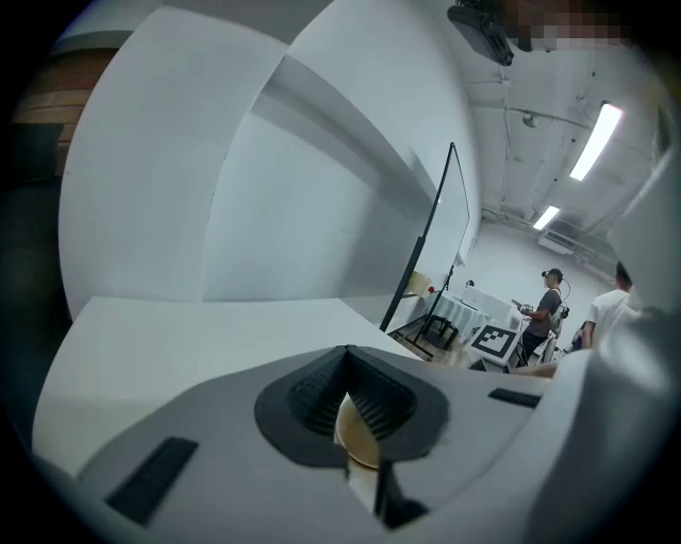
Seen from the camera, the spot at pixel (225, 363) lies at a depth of 218mm.
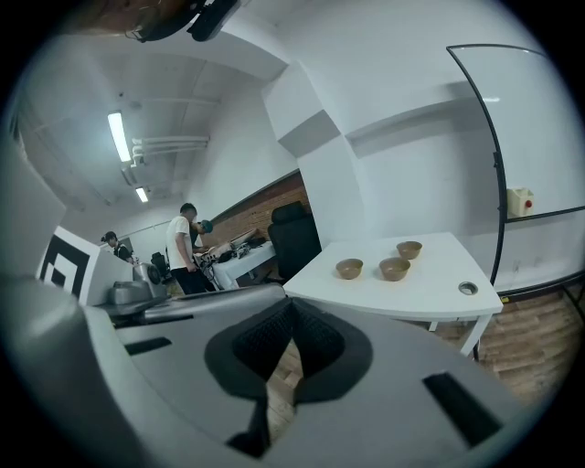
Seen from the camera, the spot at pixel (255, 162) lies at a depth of 1399mm.
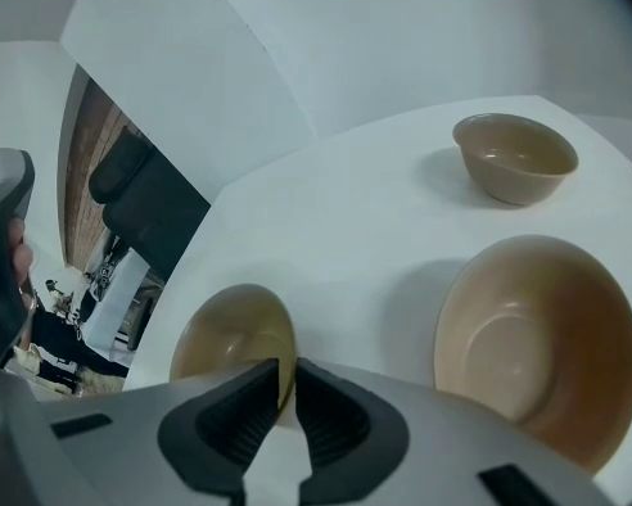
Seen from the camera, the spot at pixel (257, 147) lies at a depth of 413mm.
